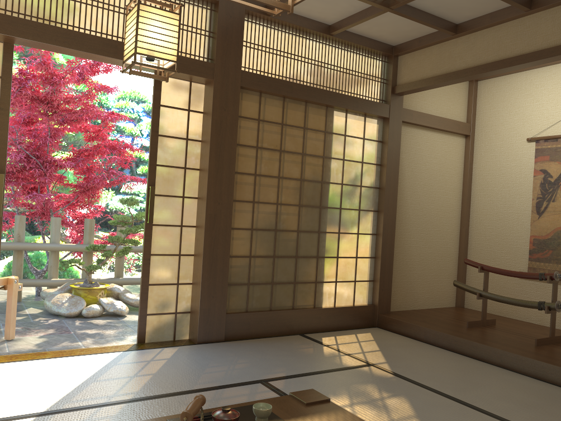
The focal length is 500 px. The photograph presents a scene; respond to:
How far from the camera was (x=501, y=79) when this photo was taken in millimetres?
5780

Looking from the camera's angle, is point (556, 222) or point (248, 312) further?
point (556, 222)

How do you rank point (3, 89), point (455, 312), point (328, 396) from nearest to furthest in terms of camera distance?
point (328, 396), point (3, 89), point (455, 312)

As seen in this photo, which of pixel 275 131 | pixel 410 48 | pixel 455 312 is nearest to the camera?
pixel 275 131

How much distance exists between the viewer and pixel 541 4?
393cm

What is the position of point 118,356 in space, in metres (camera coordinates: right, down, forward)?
(-1.19, 1.08, 3.66)

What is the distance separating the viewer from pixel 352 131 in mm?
5124

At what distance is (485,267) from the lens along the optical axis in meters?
4.89

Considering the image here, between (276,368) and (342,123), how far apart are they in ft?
8.46

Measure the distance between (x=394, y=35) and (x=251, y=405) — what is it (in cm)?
411

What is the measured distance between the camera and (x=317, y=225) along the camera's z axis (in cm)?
491

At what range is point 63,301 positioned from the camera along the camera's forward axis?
211 inches

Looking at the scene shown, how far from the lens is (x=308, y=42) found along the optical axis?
4792 mm

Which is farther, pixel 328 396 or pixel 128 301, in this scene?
pixel 128 301

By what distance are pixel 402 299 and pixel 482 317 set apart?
35.1 inches

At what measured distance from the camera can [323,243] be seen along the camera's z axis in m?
4.97

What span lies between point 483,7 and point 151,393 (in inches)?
156

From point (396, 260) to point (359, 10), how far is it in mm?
2635

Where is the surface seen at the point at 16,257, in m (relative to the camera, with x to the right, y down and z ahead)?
(-3.13, 0.56, 5.89)

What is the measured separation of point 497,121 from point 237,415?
5171mm

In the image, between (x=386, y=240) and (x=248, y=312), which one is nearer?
(x=248, y=312)

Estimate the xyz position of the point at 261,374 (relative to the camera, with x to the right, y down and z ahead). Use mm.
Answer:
(-135, 1147, 3460)

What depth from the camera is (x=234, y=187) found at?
441 centimetres
